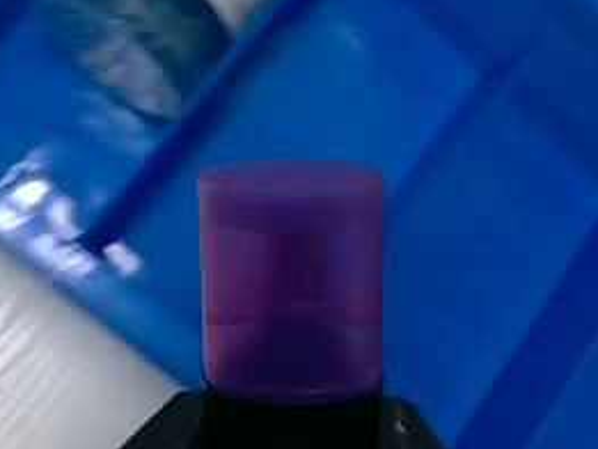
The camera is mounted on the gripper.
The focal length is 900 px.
Prompt: Along the viewing direction, how far away is point (x=101, y=372)?
Response: Approx. 331 mm.

Prompt: Estimate the real-world distance between point (x=470, y=301) and point (x=514, y=184).
Response: Approx. 56 mm.

Prompt: Estimate the camera's range to point (x=292, y=76).
Response: Approx. 369 mm.

Prompt: Any idea how far point (x=285, y=76) is from point (x=150, y=374)?
Response: Approx. 130 mm.

Prompt: So how far away from us is point (x=470, y=301) in this picture?
Response: Approx. 372 mm.

Prompt: If I drew a straight line from point (x=335, y=207) to point (x=292, y=76), how long would it be?
Response: Approx. 255 mm.

Prompt: how far away is point (x=150, y=374) from the camera in this shot
Response: Approx. 335 mm.

